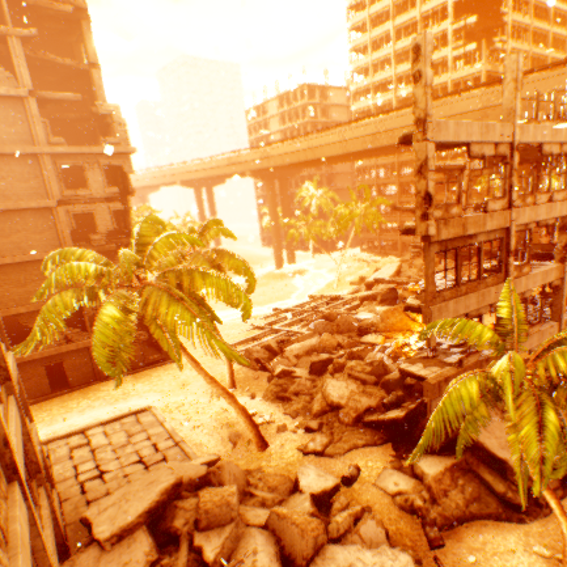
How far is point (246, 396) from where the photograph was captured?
2530 cm

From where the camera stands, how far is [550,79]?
30641 millimetres

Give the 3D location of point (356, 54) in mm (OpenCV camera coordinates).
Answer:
(12164, -35975, 68876)

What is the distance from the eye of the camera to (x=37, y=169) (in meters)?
28.5

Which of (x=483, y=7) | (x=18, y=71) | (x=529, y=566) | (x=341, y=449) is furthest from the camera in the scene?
(x=483, y=7)

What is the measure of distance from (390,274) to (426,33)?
3095 cm

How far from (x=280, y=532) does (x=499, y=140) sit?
50.8ft

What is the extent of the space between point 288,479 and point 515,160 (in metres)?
15.5

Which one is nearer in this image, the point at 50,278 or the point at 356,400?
the point at 50,278

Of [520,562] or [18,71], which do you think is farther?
[18,71]

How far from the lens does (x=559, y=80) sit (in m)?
30.1

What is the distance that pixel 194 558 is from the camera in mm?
11566

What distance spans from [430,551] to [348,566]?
343cm

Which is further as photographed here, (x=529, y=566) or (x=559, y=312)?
(x=559, y=312)

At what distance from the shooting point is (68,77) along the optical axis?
35088mm

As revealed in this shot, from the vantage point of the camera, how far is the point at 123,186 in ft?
111

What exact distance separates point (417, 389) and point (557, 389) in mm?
12224

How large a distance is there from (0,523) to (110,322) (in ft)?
31.8

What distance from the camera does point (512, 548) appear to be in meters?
12.2

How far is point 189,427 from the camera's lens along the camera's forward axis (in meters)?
22.5

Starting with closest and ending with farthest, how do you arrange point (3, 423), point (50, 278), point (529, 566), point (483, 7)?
point (3, 423) → point (529, 566) → point (50, 278) → point (483, 7)

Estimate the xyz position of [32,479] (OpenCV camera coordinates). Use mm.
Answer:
(-7136, 5736, 12668)

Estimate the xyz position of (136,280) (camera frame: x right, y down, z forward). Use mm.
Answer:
(-5764, 10, 17901)
